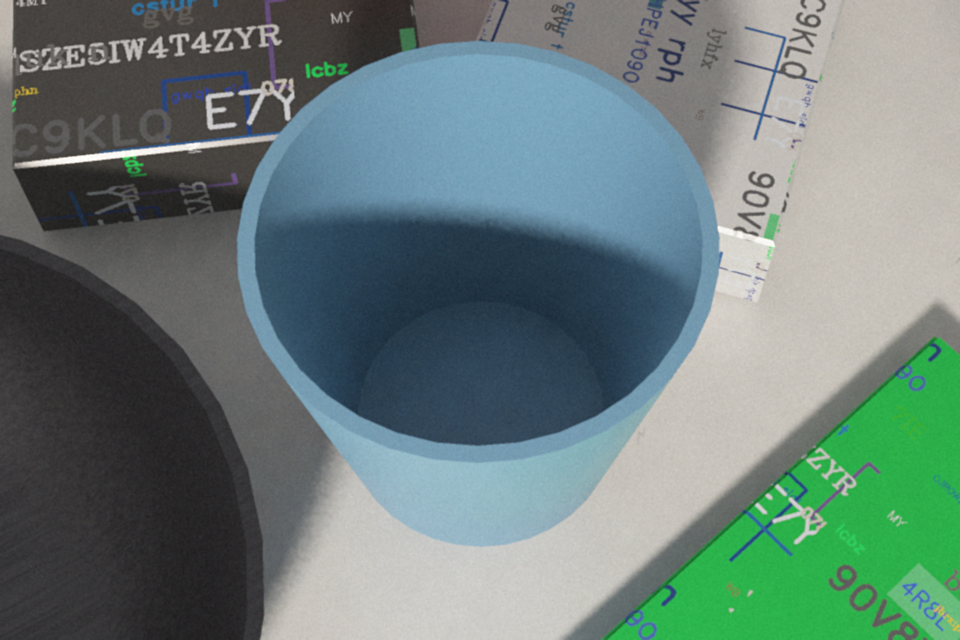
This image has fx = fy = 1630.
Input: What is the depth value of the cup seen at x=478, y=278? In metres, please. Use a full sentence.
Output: The cup seen at x=478, y=278 has a depth from the camera of 0.356 meters.
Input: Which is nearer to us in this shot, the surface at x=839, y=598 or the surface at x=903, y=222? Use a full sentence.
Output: Comparing how far the surface at x=839, y=598 and the surface at x=903, y=222 are from the camera, the nearer is the surface at x=839, y=598.
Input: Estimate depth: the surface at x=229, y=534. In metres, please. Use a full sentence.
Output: The surface at x=229, y=534 sits 0.305 meters from the camera.
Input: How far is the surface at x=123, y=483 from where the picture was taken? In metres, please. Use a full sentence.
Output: The surface at x=123, y=483 has a depth from the camera of 0.332 meters.
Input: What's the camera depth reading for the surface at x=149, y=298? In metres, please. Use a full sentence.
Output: The surface at x=149, y=298 lies at roughly 0.369 meters from the camera.
